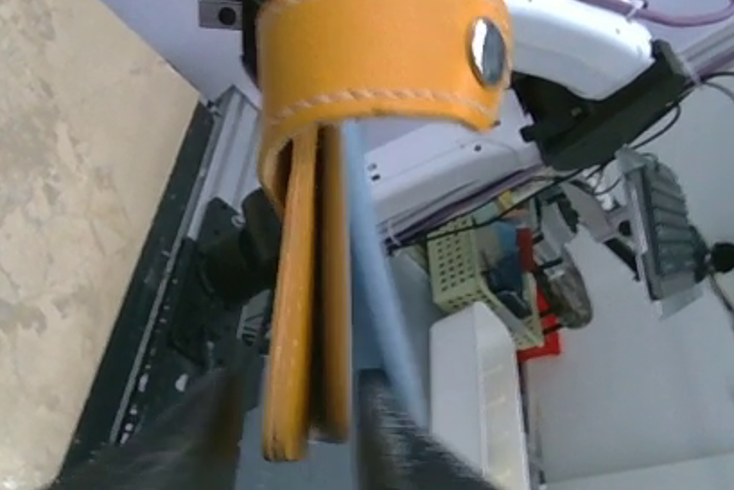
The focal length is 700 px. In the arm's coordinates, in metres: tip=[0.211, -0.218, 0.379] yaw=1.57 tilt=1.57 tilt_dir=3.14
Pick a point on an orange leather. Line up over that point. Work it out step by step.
Orange leather: pixel (354, 45)
Going straight down, the gripper lands: below the picture
Offset right in the picture ≈ -0.050 m
Offset up in the picture ≈ 0.002 m
Picture right, in the arm's axes = (cos(yaw), sin(yaw)) = (cos(1.57), sin(1.57)) = (0.001, 1.000)
Picture up, in the arm's axes = (-sin(yaw), cos(yaw)) = (-1.000, 0.001)
Move = offset right * picture right + offset up * picture up = -0.050 * (0.001, 1.000) + 0.002 * (-1.000, 0.001) = (-0.002, -0.050) m
Target = tip + move = (0.211, -0.218) + (-0.002, -0.050) = (0.209, -0.268) m
Length of the move = sqrt((-0.002)^2 + (-0.050)^2) = 0.050 m
Lined up already (within 0.02 m)? 0.050 >= 0.02, so no
